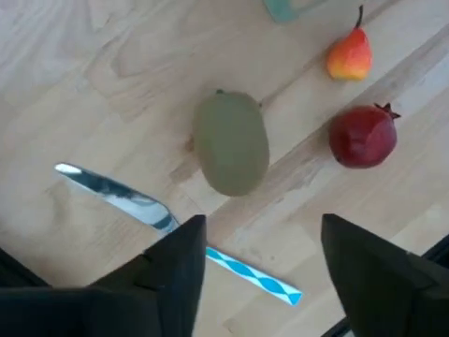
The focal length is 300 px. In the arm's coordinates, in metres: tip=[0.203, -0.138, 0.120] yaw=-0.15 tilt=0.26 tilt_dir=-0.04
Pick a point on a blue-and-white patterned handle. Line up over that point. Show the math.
Blue-and-white patterned handle: at (256, 277)
Going straight down, the gripper lands at: (215, 160)
Gap right in the image ≈ 0.038 m
Gap up in the image ≈ -0.116 m
Image right, in the arm's axes = (cos(yaw), sin(yaw)) = (cos(-0.15), sin(-0.15)) = (0.989, -0.149)
Image up, in the arm's axes = (-sin(yaw), cos(yaw)) = (0.149, 0.989)
Move = gap right × image right + gap up × image up = 0.038 × (0.989, -0.149) + (-0.116) × (0.149, 0.989) = (0.020, -0.120) m
New position = tip + move = (0.203, -0.138) + (0.020, -0.120) = (0.223, -0.258) m
Length of the move = √(0.020² + (-0.120)²) = 0.122 m
Lined up to begin with (within 0.02 m)? 0.122 ≥ 0.02, so no
